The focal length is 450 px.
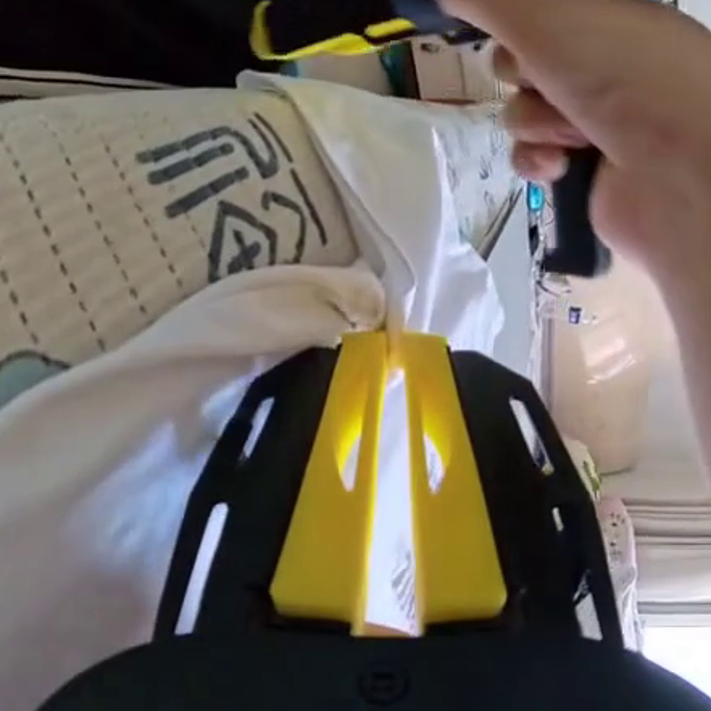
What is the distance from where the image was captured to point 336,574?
67 millimetres

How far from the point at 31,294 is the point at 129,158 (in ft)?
0.212

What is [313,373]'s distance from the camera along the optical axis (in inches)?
4.22

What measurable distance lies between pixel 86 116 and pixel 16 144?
3.5cm

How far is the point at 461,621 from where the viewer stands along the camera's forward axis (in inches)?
2.39

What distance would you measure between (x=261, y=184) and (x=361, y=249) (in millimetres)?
72

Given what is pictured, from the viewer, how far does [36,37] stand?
0.256m

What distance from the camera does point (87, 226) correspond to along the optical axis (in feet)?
0.393

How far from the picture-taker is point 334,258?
0.750 ft

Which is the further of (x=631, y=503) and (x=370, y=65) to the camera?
(x=631, y=503)

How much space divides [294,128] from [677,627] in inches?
126.99

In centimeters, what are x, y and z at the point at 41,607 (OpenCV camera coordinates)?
(-7.5, 6.0, 8.4)

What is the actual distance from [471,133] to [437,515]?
751mm

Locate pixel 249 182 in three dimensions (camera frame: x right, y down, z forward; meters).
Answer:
(-0.047, -0.073, 0.183)

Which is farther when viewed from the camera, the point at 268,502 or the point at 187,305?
the point at 187,305

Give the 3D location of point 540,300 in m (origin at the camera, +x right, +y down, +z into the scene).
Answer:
(0.877, -0.256, 2.013)

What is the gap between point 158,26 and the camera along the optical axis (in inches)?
13.35

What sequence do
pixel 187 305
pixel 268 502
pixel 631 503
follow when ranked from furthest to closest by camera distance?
pixel 631 503 > pixel 187 305 > pixel 268 502

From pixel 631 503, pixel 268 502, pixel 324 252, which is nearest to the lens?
pixel 268 502

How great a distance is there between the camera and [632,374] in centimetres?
255.0

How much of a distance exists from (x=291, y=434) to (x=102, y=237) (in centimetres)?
8.8

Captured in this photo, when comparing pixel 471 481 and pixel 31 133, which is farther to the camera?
pixel 31 133

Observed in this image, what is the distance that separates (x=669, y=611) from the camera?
2084 millimetres
